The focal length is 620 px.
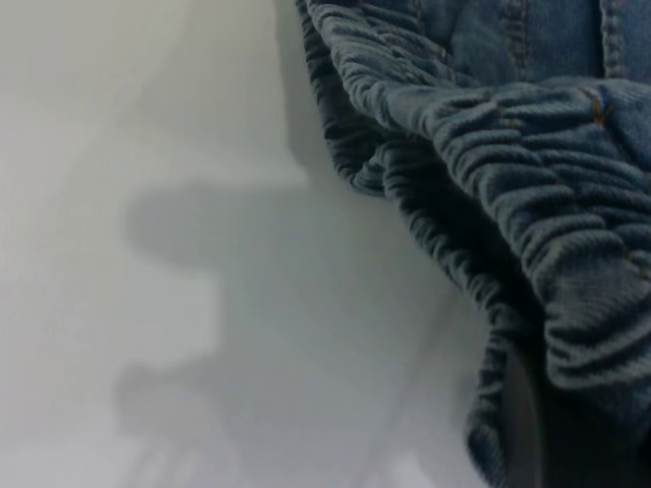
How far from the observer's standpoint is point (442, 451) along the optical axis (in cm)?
25.0

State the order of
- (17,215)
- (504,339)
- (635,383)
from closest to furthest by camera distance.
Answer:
(635,383) < (504,339) < (17,215)

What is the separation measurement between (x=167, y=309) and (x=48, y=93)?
9.0 cm

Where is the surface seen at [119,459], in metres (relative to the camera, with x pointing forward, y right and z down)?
(0.231, -0.078, 0.076)

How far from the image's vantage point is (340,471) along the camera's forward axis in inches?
9.59

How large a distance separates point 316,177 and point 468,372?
99 millimetres

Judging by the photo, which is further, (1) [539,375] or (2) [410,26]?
(2) [410,26]

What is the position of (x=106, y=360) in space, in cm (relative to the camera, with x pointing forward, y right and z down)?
(23.1, -8.3, 4.0)

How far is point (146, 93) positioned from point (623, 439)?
0.20 meters

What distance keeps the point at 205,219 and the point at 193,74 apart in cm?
5.5

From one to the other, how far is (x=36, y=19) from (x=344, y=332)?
0.533 ft

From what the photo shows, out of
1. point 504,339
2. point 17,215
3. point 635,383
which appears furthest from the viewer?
point 17,215

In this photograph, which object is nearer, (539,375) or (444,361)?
(539,375)

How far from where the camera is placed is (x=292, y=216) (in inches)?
9.52

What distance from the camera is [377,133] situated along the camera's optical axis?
0.765ft

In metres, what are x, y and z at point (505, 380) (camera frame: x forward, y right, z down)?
(0.117, 0.032, 0.024)

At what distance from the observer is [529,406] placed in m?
0.10

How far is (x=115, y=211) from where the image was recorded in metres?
0.23

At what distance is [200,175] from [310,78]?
0.06 m

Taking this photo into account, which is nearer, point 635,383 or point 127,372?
point 635,383

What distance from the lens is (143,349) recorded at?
0.23 m

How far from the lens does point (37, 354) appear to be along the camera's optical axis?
0.23 m

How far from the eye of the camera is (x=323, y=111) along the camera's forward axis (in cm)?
23.8
